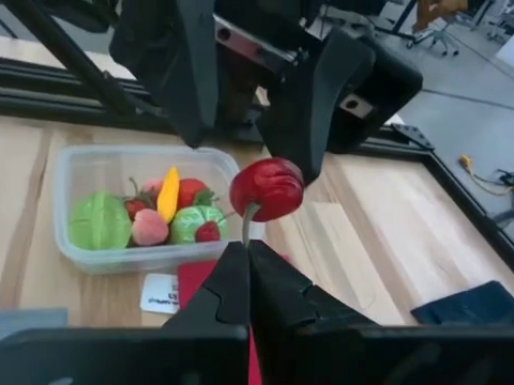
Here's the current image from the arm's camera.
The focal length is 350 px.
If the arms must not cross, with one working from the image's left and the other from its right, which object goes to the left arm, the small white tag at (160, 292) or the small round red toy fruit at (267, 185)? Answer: The small white tag
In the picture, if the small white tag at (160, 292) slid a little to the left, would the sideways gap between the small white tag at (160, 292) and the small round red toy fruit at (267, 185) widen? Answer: Yes
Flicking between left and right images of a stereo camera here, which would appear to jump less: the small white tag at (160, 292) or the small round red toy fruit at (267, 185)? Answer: The small white tag
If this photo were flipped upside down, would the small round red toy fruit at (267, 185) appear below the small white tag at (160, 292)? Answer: Yes
